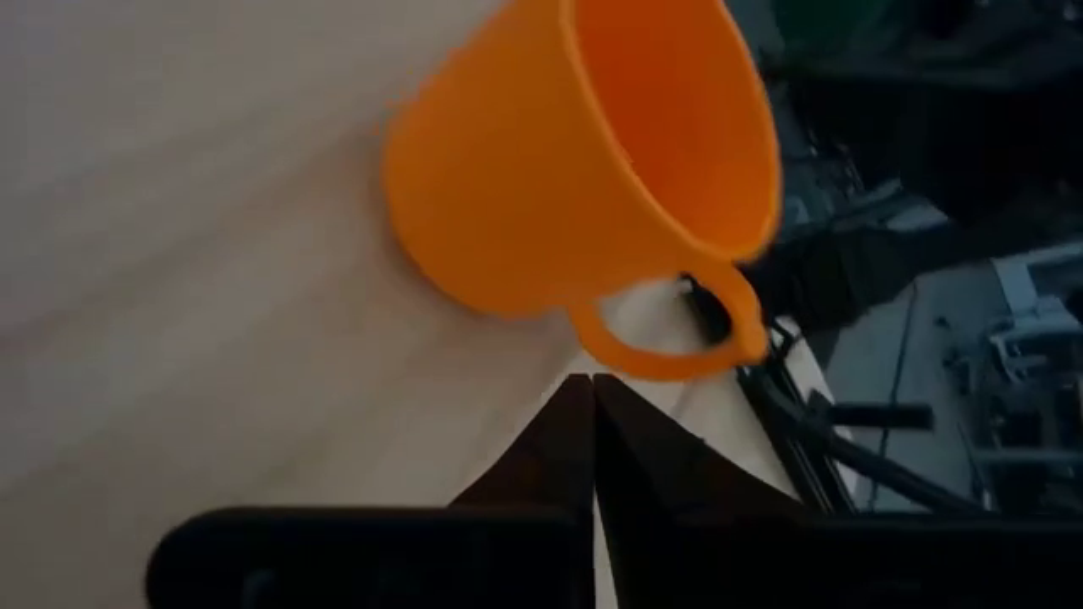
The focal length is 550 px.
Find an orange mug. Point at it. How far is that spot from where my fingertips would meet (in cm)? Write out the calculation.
Where the fingertips would meet: at (596, 405), depth ≈ 11.0 cm
Orange mug: at (581, 154), depth ≈ 11.0 cm
Forward = object depth − fingertip depth = 11.0 − 11.0 = 0.0 cm
Right of the fingertips ≈ -0.3 cm
Down from the fingertips ≈ -5.0 cm
Straight-line distance = √(forward² + right² + down²) = √(0.0² + (-0.3)² + (-5.0)²) = 5.0 cm
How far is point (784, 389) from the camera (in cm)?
60.5
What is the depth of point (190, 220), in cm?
12.8
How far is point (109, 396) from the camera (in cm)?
11.2
